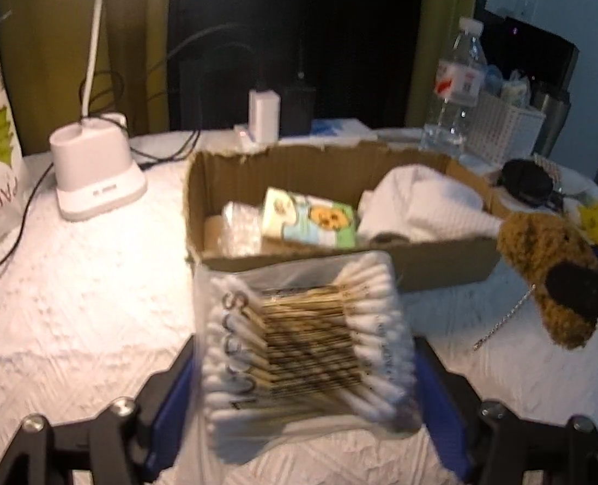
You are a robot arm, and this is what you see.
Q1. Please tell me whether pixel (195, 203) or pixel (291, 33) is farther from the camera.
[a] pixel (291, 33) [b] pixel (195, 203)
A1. [a]

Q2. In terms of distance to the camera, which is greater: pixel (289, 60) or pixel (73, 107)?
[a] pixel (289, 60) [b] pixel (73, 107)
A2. [a]

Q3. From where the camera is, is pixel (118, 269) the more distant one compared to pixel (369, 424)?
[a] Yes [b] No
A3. [a]

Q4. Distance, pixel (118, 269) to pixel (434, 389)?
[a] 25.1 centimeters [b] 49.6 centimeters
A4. [a]

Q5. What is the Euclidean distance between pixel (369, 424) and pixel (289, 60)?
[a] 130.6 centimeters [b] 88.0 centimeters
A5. [b]

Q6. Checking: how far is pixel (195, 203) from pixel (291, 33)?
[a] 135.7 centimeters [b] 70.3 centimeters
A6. [b]

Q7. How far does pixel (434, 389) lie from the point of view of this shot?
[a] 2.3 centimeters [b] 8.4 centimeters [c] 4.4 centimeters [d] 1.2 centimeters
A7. [b]

